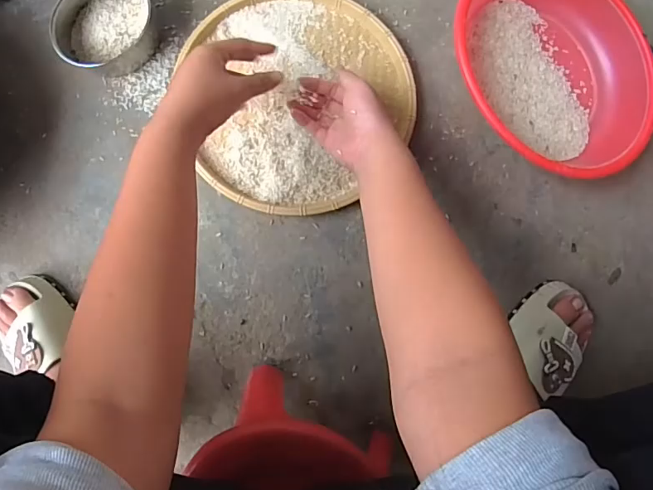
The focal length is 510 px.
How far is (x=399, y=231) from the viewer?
0.36 metres

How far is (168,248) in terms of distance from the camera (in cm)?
32.8

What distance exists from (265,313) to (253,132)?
0.671ft

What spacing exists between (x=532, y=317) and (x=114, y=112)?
53.6 cm

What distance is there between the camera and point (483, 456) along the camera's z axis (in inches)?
8.67

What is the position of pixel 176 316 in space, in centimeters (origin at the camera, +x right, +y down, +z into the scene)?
(-9.7, 4.6, 32.0)

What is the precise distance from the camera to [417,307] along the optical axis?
31.6 cm

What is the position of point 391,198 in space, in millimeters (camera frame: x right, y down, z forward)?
(50, -36, 389)

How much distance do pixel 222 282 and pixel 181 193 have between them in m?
0.23

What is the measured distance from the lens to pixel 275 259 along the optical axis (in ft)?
1.88

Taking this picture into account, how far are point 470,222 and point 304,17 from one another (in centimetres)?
30.1

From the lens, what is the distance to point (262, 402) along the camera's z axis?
0.50 metres

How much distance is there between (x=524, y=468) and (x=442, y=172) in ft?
1.36

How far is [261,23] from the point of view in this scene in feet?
1.81

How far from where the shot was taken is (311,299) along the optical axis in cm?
57.6

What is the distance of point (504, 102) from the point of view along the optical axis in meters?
0.55

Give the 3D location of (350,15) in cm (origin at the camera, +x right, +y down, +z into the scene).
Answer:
(3.8, -27.0, 56.0)
